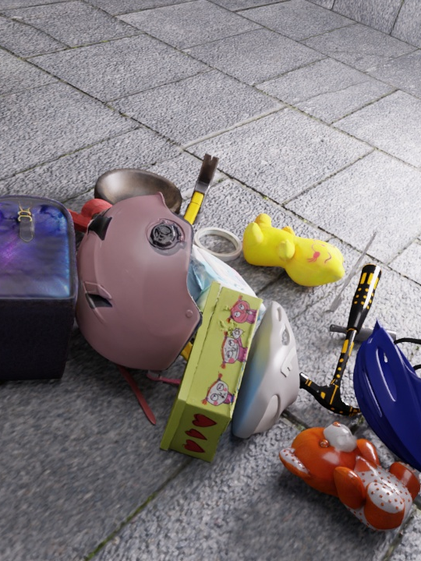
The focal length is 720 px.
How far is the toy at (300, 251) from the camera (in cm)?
130.6
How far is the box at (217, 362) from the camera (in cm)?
98.0
